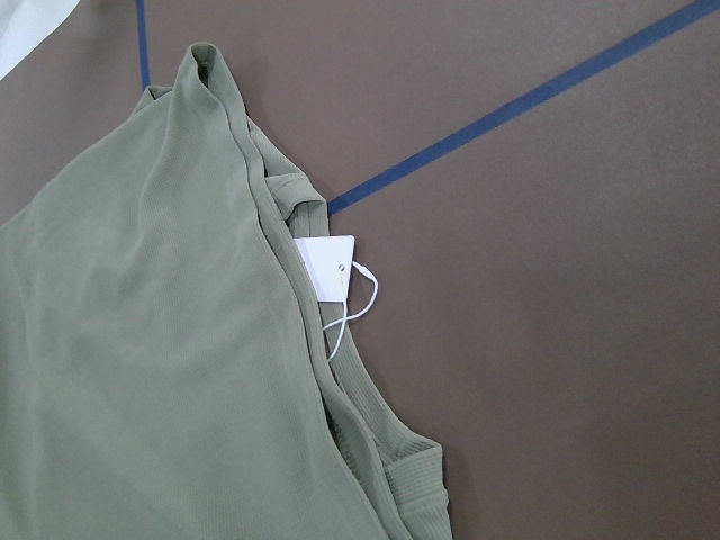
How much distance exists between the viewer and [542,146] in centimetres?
26.7

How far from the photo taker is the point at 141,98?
0.451 meters

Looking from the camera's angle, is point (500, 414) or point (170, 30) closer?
point (500, 414)

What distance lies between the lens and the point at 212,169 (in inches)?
15.24

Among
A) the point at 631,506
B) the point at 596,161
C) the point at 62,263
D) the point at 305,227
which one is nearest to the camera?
the point at 631,506

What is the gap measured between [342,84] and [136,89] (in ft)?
0.760

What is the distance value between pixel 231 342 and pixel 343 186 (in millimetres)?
121

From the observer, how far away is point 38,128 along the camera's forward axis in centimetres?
54.4

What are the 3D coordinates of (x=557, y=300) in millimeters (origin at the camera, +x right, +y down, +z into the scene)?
(91, 15, 242)

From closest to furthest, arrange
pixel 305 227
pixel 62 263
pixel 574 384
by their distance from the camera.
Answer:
pixel 574 384
pixel 305 227
pixel 62 263

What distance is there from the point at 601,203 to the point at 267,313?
7.68 inches

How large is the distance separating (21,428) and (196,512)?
0.202 m

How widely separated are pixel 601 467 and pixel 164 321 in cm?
27.9

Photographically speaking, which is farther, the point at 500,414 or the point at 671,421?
the point at 500,414

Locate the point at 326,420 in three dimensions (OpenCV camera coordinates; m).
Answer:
(-0.019, 0.082, 0.281)

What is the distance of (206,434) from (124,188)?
231 millimetres

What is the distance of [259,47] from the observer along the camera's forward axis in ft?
1.320

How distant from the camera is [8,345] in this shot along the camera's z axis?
452 millimetres

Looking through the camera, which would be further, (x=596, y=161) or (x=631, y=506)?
(x=596, y=161)

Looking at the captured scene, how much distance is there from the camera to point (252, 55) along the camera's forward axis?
405 millimetres

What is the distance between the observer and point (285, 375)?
301mm

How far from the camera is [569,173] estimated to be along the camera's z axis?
0.840 feet

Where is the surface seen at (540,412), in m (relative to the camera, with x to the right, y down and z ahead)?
(0.080, 0.064, 0.232)
